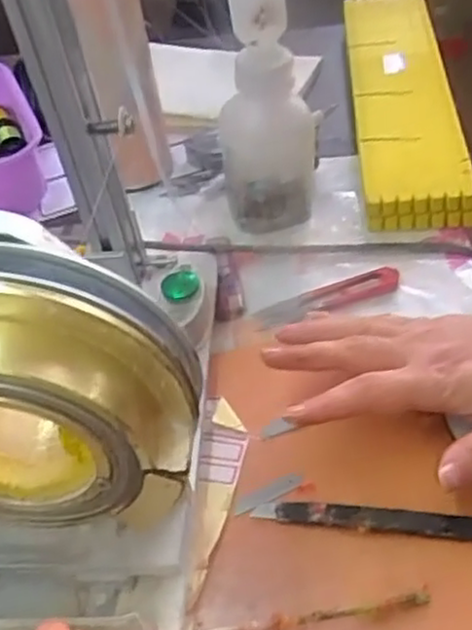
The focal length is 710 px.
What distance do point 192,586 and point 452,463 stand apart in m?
0.141

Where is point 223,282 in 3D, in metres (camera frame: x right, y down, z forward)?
(-0.009, -0.022, 0.492)

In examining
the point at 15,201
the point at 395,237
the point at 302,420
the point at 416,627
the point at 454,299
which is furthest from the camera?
the point at 15,201

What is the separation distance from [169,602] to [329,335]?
0.549ft

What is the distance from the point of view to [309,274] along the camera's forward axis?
50.2 cm

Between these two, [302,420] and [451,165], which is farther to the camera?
[451,165]

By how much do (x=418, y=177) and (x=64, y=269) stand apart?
367mm

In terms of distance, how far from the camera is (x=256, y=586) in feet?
1.137

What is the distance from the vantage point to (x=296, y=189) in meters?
0.526

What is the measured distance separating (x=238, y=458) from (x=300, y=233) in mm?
204

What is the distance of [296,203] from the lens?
53.4cm

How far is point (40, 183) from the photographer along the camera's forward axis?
1.895ft

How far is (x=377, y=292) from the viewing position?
18.87 inches

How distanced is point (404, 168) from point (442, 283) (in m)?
0.108

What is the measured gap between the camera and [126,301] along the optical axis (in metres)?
0.234

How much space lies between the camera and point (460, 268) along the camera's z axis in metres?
0.488

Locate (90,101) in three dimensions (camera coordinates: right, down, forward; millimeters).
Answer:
(-79, -116, 391)

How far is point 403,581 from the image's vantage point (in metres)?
0.338

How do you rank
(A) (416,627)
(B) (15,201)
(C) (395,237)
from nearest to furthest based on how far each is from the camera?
(A) (416,627)
(C) (395,237)
(B) (15,201)

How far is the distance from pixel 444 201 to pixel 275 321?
6.02 inches

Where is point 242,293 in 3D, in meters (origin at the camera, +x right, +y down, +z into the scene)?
(0.005, -0.015, 0.489)

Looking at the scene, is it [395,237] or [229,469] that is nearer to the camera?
[229,469]

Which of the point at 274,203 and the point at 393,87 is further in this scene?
the point at 393,87
